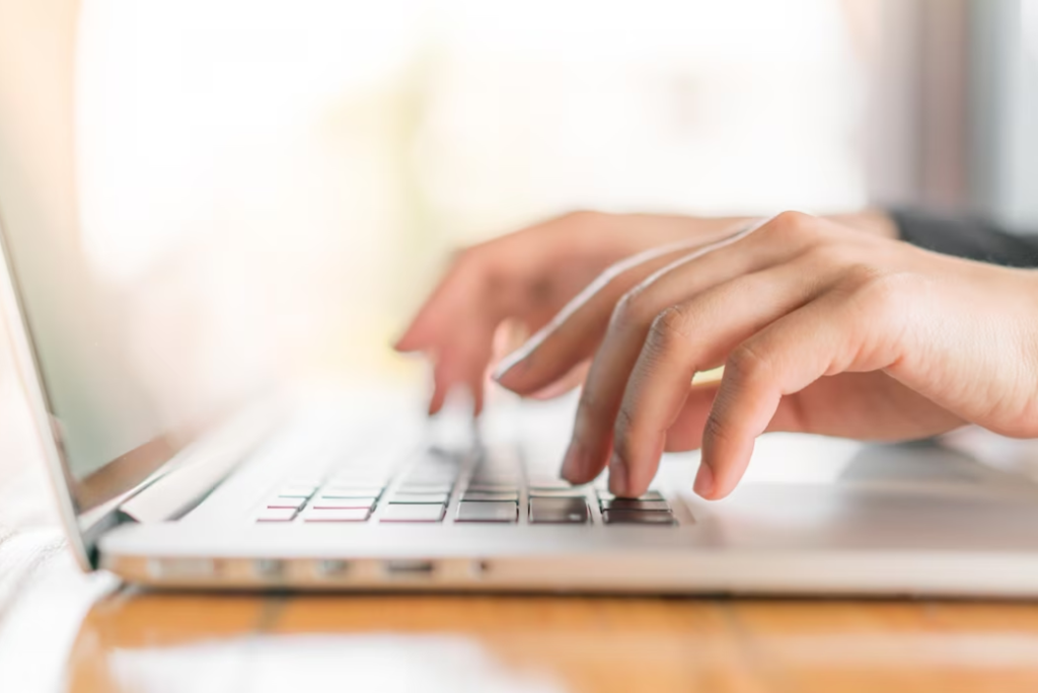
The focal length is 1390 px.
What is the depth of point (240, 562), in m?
0.317
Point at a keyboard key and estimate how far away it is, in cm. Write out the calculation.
Pixel: (636, 505)
Endpoints: (602, 504), (669, 507)
Size in the image = sqrt((669 - 602)^2 + (507 - 504)^2) = 67 px
Real size ≈ 1.7 cm
Distance = focal length * real size / size in the image = 1390 * 1.7 / 67 = 35.3 cm
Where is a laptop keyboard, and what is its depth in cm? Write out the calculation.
Pixel: (456, 493)
Endpoints: (272, 493), (667, 504)
Size in the image = sqrt((667 - 272)^2 + (504 - 493)^2) = 395 px
Real size ≈ 10.3 cm
Distance = focal length * real size / size in the image = 1390 * 10.3 / 395 = 36.2 cm
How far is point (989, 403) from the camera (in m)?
0.375
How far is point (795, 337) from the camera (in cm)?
34.8
